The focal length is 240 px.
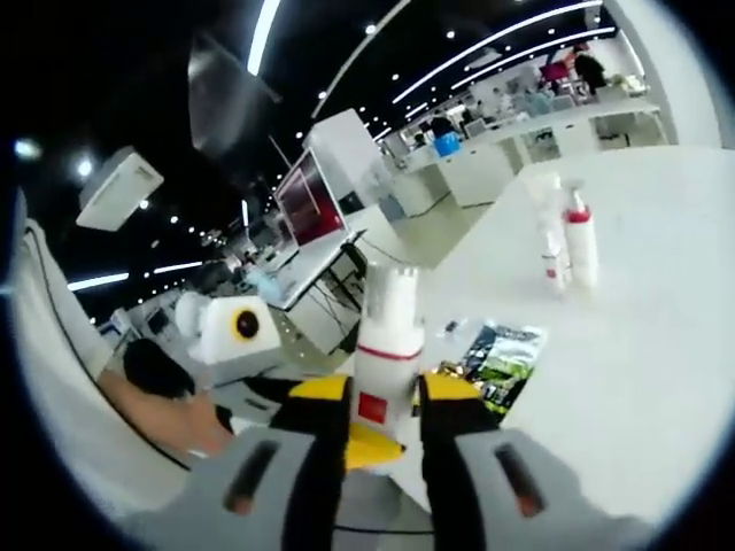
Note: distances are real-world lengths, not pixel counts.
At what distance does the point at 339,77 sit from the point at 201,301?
160.18 inches

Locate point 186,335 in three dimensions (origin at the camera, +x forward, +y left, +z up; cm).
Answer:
(13.3, 14.9, -5.1)

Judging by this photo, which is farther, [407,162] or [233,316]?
[407,162]

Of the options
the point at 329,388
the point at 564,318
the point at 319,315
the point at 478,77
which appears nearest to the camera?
the point at 329,388

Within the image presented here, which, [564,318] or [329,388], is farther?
[564,318]

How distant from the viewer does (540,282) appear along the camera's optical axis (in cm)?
35.1

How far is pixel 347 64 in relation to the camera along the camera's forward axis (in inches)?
100.38

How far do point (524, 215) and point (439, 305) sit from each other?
0.36m

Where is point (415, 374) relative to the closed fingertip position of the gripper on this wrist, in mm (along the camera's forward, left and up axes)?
(-23, -4, 5)

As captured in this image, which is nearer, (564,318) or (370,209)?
(564,318)

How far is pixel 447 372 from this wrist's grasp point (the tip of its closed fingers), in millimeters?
231

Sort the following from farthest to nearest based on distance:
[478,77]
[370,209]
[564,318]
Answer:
[478,77]
[370,209]
[564,318]

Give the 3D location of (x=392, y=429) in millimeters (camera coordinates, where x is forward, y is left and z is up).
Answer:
(97, -5, -78)

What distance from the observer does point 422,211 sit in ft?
12.43

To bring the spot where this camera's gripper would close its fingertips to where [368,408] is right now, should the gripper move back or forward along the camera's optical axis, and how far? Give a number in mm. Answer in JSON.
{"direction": "back", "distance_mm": 25}

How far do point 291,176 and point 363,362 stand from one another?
67.2 cm

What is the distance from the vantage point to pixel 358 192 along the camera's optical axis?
443.8 cm

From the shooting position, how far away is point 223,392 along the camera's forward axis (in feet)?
0.41

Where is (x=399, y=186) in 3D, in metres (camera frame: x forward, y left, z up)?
(3.765, -0.275, 1.346)

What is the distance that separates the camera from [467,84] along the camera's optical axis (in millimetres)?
3882

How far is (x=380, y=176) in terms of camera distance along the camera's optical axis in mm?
4041

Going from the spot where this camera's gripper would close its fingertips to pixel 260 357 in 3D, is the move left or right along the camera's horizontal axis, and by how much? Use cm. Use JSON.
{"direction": "left", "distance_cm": 10.6}

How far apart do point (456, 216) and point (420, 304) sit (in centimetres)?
270.5

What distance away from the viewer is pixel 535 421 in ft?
0.60

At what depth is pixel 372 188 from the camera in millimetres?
4489

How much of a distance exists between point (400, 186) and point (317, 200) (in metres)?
3.39

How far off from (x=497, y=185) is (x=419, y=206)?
1477 millimetres
